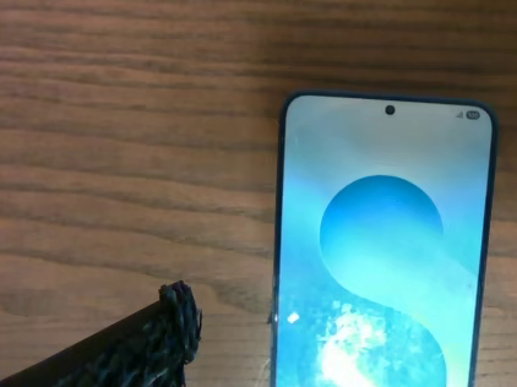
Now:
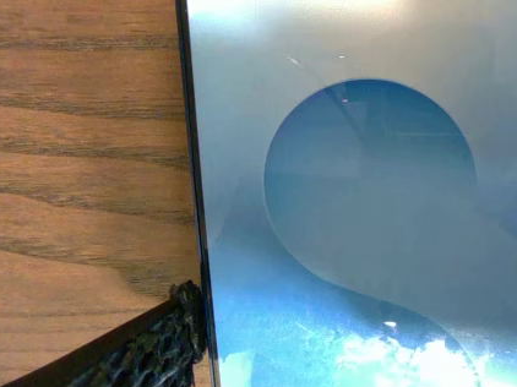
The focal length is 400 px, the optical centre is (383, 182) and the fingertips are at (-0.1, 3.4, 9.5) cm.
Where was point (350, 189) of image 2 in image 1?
[371, 237]
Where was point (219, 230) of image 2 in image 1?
[289, 260]
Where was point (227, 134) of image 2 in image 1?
[300, 200]
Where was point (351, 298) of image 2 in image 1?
[367, 303]
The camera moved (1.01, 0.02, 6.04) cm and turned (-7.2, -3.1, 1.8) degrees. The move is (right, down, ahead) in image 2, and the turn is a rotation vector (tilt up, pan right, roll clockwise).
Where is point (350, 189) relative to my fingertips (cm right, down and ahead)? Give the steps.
In image 1: (371, 237)
Lens distortion: small
With the camera's turn undone = (371, 237) rotated by (7.2, 3.1, -1.8) degrees = (394, 186)
Shift in x = 394 - 350 = 44 px
Pixels from centre = 394 - 383 = 11 px
Depth = (focal length * move right - pixels from centre * move ahead) / shift = (400 * 1.01 - 11 * 6.04) / 44 = (404 - 66.44) / 44 = 337.56 / 44 = 7.7 cm
Right of the camera = (x - centre x) * depth / focal length = (350 - 383) * 7.7 / 400 = -0.6 cm
Down from the camera = (y - centre y) * depth / focal length = (189 - 182) * 7.7 / 400 = 0.1 cm
From the fingertips = (right, down, depth) - fingertips = (-0.6, 0.1, 7.7) - (-0.1, 3.4, 9.5) = (-0.5, -3.3, -1.8) cm
Between the fingers? no
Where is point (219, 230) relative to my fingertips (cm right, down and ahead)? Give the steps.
In image 1: (289, 260)
Lens distortion: small
With the camera's turn undone = (289, 260) rotated by (7.2, 3.1, -1.8) degrees = (315, 211)
Shift in x = 315 - 219 = 96 px
Pixels from centre = 315 - 383 = -68 px
Depth = (focal length * move right - pixels from centre * move ahead) / shift = (400 * 1.01 - (-68) * 6.04) / 96 = (404 - (-410.72)) / 96 = 814.72 / 96 = 8.5 cm
Right of the camera = (x - centre x) * depth / focal length = (219 - 383) * 8.5 / 400 = -3.5 cm
Down from the camera = (y - centre y) * depth / focal length = (230 - 182) * 8.5 / 400 = 1.0 cm
From the fingertips = (right, down, depth) - fingertips = (-3.5, 1.0, 8.5) - (-0.1, 3.4, 9.5) = (-3.4, -2.4, -1.0) cm
Between the fingers? no
